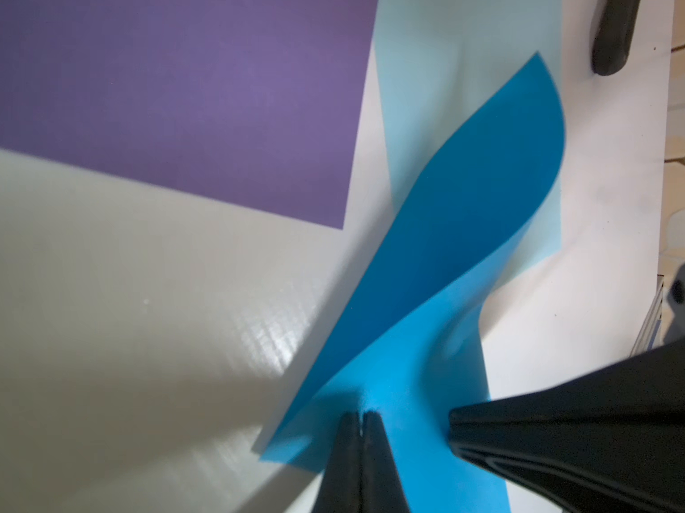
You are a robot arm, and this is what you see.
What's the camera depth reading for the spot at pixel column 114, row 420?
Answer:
65 mm.
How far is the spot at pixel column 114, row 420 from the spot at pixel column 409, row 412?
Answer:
88 mm.
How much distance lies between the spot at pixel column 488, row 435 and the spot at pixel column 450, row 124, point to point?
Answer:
105 mm.
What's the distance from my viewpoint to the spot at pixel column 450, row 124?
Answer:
111 mm.
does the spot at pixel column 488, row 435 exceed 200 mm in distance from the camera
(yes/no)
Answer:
No.
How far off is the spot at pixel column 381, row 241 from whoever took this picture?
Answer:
99 mm.
